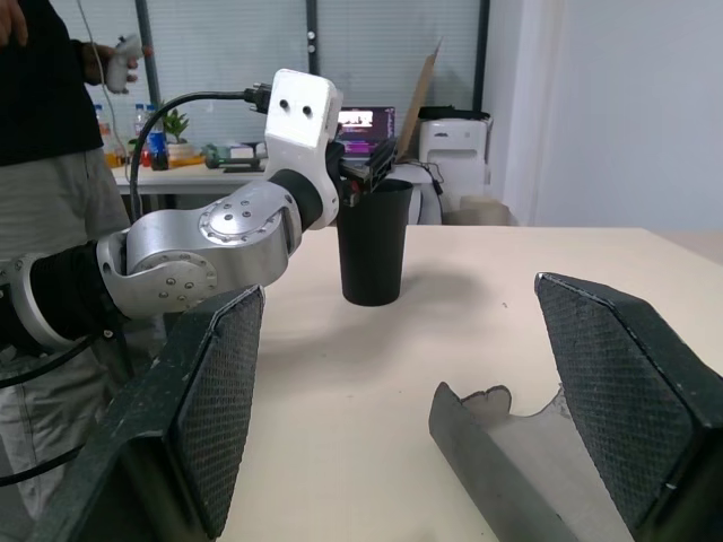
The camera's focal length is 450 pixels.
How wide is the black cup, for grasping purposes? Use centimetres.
6.3cm
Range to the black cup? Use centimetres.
39.7cm
